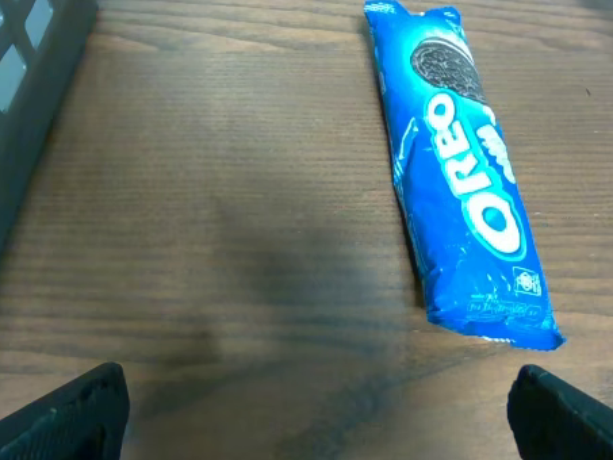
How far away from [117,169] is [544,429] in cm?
20.3

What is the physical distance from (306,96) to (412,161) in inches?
2.98

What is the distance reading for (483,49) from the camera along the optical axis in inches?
10.76

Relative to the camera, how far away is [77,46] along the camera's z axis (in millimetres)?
239

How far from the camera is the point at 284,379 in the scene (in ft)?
0.570

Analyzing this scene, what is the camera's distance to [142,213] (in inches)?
8.07

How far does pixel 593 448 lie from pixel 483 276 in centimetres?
10.6

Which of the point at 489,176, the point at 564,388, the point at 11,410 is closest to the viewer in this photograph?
the point at 564,388

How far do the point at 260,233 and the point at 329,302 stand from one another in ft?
0.148

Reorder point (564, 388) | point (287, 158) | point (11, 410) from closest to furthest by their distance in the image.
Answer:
point (564, 388), point (11, 410), point (287, 158)

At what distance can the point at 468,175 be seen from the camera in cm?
19.3

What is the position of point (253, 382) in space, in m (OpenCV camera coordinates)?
(-0.021, 0.060, 0.173)

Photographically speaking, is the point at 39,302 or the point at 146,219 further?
the point at 146,219

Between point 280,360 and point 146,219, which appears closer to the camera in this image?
point 280,360

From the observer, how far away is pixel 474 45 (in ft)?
0.899

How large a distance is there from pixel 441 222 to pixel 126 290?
0.445ft

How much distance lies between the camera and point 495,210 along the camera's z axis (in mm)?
183

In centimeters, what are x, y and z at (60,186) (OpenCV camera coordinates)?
(-11.6, -2.1, 20.9)

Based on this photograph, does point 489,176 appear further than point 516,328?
Yes

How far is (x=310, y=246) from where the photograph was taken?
0.661ft

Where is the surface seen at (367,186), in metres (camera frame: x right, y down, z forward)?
(0.031, -0.022, 0.219)

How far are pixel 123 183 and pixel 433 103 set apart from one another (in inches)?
6.06

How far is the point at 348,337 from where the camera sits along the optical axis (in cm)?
18.3
